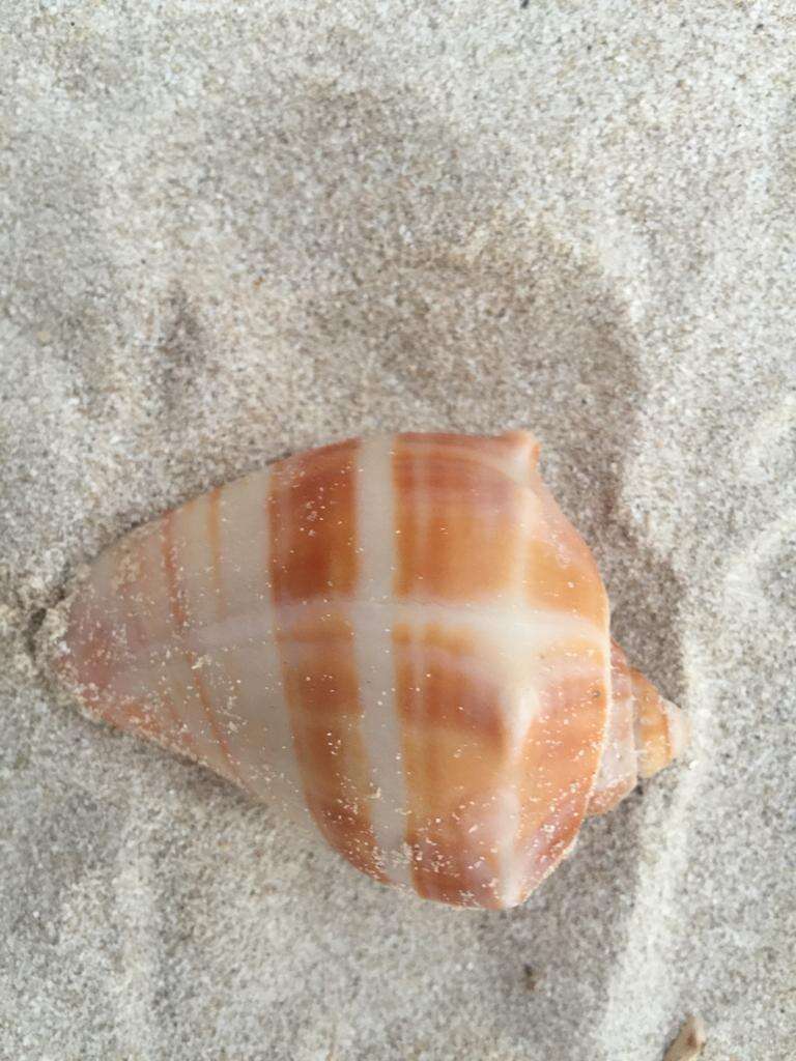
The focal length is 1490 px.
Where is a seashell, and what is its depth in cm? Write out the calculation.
Position in the image: (380, 657)
Opposite edges: (95, 564), (677, 750)
Size in pixels = sqrt((677 - 95)^2 + (750 - 564)^2) = 611 px
Real size: about 7.0 cm
Depth = focal length * real size / size in pixels = 1490 * 7.0 / 611 = 17.1 cm
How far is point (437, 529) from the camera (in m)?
0.168
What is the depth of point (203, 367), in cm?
18.8
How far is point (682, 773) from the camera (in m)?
0.197
